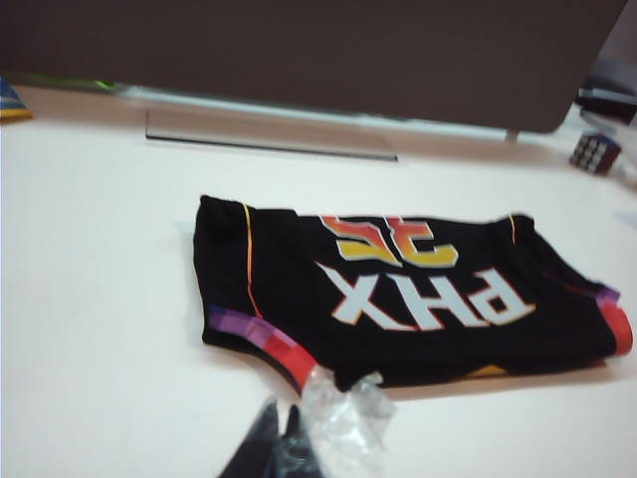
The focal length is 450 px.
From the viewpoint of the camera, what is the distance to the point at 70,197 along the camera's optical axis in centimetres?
45.3

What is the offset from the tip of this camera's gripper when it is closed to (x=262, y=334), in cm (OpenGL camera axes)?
(-3.9, -3.2, -23.9)

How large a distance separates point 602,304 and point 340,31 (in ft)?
1.684

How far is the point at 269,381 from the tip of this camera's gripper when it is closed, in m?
0.246

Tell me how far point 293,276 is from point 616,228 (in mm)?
564

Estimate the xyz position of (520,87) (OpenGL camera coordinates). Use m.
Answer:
(0.353, 0.280, -0.831)

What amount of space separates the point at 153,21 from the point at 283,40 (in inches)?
7.10

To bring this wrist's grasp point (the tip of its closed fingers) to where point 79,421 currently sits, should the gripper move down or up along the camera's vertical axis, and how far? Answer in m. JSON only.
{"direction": "down", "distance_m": 0.072}

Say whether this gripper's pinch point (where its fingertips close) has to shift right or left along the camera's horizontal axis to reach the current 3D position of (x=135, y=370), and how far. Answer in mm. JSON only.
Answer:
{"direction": "left", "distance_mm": 122}

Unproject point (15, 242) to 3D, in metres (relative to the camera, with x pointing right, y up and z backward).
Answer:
(-0.265, -0.002, -0.386)

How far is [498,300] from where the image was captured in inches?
18.07

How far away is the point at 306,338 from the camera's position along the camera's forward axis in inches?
13.50

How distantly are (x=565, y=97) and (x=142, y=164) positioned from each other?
77.9 cm

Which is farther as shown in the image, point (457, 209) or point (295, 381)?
point (457, 209)

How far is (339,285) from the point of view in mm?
418

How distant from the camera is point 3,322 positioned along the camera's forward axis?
0.319m

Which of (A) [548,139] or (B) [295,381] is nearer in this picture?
(B) [295,381]

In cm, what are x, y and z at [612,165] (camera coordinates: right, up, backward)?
(60.0, 15.6, -95.4)

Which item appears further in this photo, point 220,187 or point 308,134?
point 308,134

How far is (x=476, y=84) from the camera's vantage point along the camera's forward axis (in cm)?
80.5

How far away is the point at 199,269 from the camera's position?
0.388 metres

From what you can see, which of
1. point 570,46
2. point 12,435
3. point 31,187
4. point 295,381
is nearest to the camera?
point 12,435

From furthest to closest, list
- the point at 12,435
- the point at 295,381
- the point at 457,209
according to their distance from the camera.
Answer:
the point at 457,209 > the point at 295,381 > the point at 12,435

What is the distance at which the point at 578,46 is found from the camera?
2.633 ft

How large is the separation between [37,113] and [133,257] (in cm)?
31.9

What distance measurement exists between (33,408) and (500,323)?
375 millimetres

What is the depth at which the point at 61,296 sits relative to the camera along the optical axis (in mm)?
350
